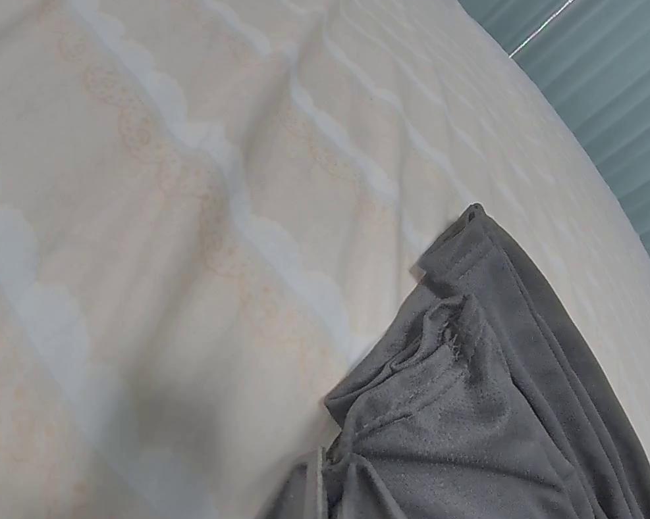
pixel [233, 147]/pixel [384, 106] closer to camera ... pixel [233, 147]
Euclidean distance pixel [151, 59] to pixel [356, 388] ... 16.1 cm
point-to-point distance pixel [26, 206]–pixel [233, 147] ... 7.7 cm
deeper of pixel [506, 25] and pixel [356, 388] ... pixel [506, 25]
pixel [151, 59] distance to camera ... 13.1 cm
pixel [26, 206] distance from lens ... 7.9 cm
distance camera to pixel [352, 329] ... 12.5 cm
real distance pixel [384, 106] to pixel [352, 329] ... 16.5 cm
